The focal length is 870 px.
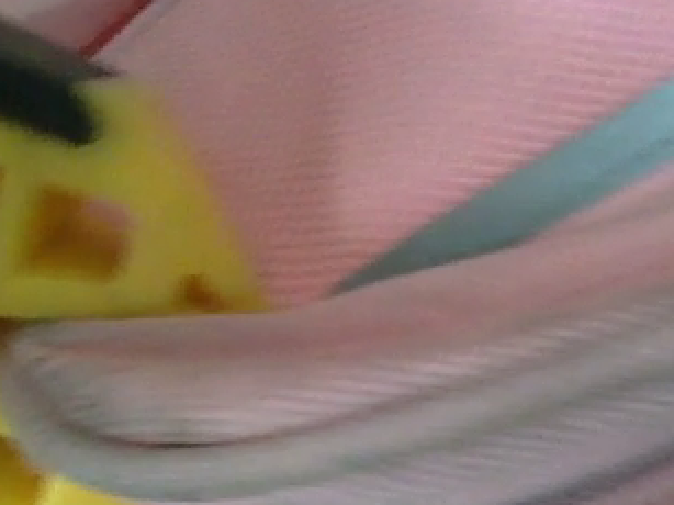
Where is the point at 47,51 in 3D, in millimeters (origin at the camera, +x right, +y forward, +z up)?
(-30, 91, 20)

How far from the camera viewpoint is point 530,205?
0.114m

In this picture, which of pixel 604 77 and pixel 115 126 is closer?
pixel 115 126

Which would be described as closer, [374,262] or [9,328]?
[9,328]

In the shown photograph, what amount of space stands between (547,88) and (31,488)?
82 millimetres

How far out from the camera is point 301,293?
118 millimetres

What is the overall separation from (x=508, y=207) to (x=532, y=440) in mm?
42

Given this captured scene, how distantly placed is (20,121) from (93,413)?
29mm

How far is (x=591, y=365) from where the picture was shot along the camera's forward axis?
0.261 ft

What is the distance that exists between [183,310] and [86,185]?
1.8cm

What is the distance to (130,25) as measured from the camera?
6.59 inches

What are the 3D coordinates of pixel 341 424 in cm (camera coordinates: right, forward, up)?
(0.0, 8.1, -1.6)

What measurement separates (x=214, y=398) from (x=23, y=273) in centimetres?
2.4

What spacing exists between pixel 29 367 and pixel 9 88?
0.028 m

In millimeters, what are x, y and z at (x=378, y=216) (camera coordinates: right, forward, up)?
(6, 119, 5)

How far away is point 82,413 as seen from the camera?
3.42 inches

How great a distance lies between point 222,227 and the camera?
10.1cm

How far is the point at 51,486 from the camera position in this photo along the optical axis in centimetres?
9.8

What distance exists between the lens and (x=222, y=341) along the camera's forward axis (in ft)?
0.299

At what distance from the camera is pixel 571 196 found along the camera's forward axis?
0.367 feet
